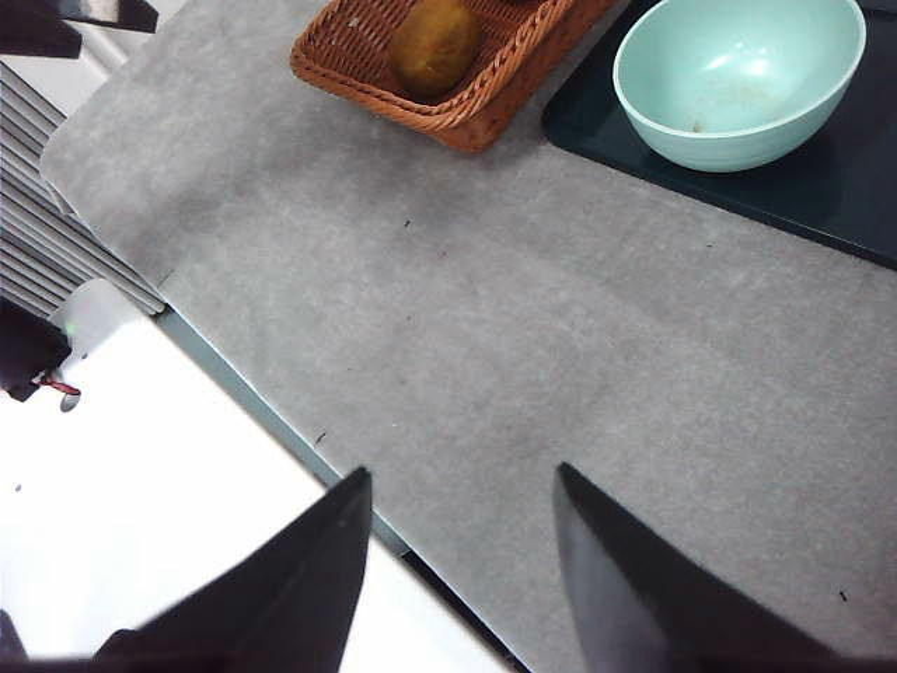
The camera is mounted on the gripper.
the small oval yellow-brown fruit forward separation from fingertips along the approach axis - 0.374 meters
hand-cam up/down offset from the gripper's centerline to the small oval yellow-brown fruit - up 0.100 meters
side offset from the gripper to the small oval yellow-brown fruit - left 0.017 meters
